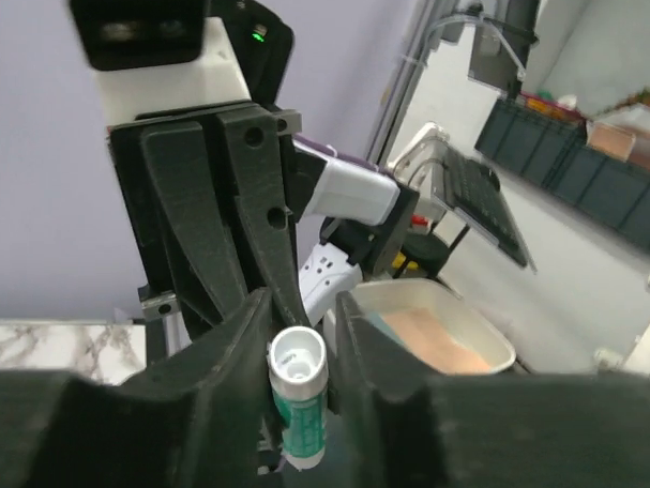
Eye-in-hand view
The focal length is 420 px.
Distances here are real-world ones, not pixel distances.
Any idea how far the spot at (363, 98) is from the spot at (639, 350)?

0.759 metres.

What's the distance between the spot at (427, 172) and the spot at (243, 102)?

0.581 metres.

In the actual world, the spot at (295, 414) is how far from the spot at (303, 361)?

0.023 metres.

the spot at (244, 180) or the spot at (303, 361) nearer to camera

The spot at (303, 361).

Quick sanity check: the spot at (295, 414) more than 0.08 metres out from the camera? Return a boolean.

True

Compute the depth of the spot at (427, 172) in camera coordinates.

0.715 metres.

